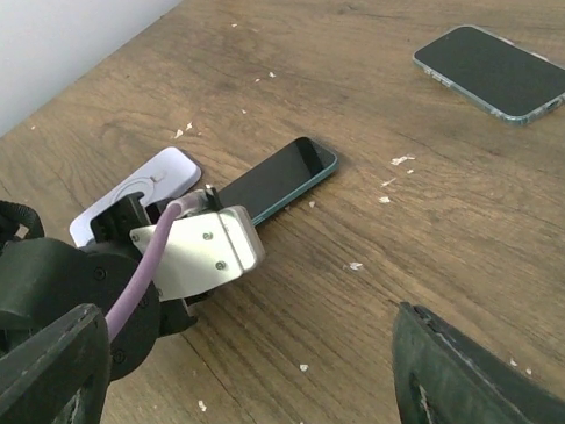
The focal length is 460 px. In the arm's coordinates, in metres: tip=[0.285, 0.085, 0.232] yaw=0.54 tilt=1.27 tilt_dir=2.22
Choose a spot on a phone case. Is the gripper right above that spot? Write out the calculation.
Phone case: pixel (516, 120)
Spot straight below the gripper: below the image
Gap right in the image ≈ 0.163 m
Gap up in the image ≈ 0.260 m
Image right, in the arm's axes = (cos(yaw), sin(yaw)) = (cos(0.54), sin(0.54)) = (0.858, 0.514)
Image up, in the arm's axes = (-sin(yaw), cos(yaw)) = (-0.514, 0.858)
Move = gap right × image right + gap up × image up = 0.163 × (0.858, 0.514) + 0.260 × (-0.514, 0.858) = (0.006, 0.307) m
Target = tip + move = (0.285, 0.085) + (0.006, 0.307) = (0.291, 0.392) m
Distance to move = √(0.006² + 0.307²) = 0.307 m
Lined up (within 0.02 m)? 0.307 ≥ 0.02, so no
